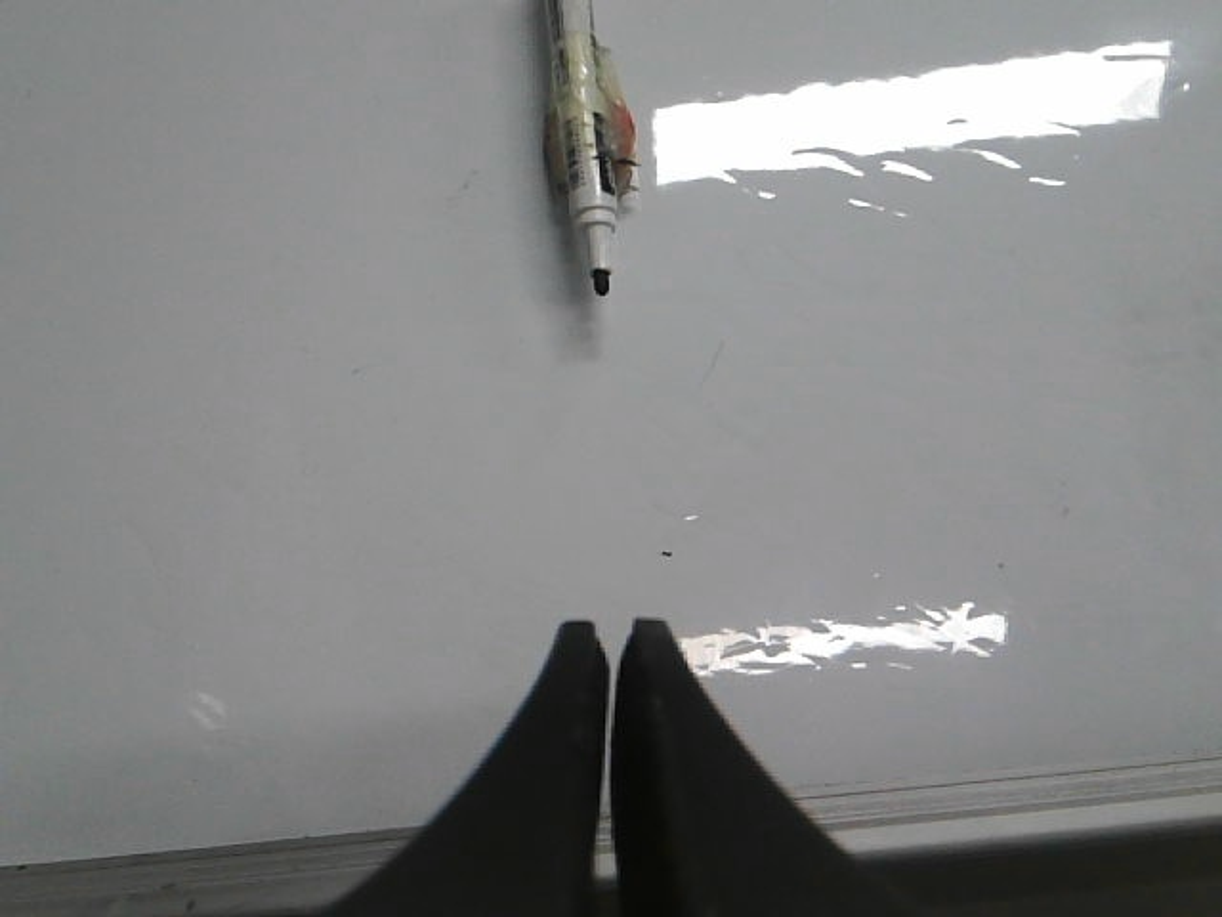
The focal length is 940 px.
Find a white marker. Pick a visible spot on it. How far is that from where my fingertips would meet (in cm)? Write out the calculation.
Where the fingertips would meet: pixel (608, 688), depth ≈ 11.6 cm
White marker: pixel (592, 134), depth ≈ 28.9 cm
Ahead = object depth - fingertip depth = 28.9 - 11.6 = 17.3 cm
Right of the fingertips ≈ -0.6 cm
Down from the fingertips ≈ -12.1 cm
Total distance = sqrt(ahead^2 + right^2 + down^2) = sqrt(17.3^2 + (-0.6)^2 + (-12.1)^2) = 21.1 cm
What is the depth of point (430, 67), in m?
0.33
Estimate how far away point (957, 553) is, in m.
0.28
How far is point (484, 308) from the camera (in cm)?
30.0
